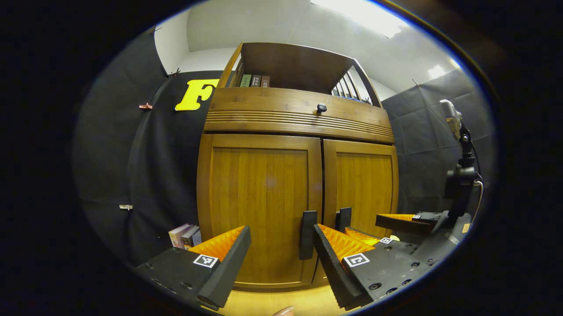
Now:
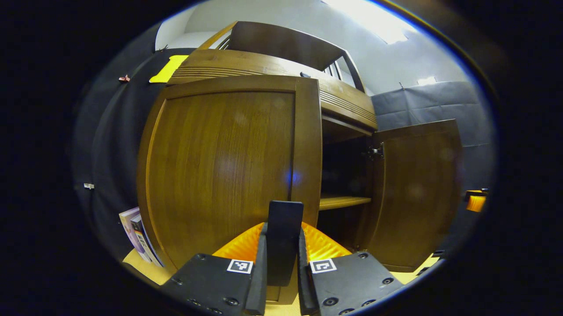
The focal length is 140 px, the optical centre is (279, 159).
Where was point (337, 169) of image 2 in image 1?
hidden
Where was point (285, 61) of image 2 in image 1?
[302, 93]
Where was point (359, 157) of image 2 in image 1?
hidden
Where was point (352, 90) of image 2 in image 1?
[366, 108]
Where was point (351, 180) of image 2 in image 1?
hidden
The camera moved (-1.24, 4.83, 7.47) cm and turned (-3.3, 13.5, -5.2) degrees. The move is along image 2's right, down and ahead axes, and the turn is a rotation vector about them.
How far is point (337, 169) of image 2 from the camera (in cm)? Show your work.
Match in image 1: hidden, so can't triangulate
Depth by eye: about 51.0 cm
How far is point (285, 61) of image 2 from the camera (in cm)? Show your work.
Match in image 1: (302, 93)
Lens distortion: too large to triangulate
Depth by eye: about 26.7 cm
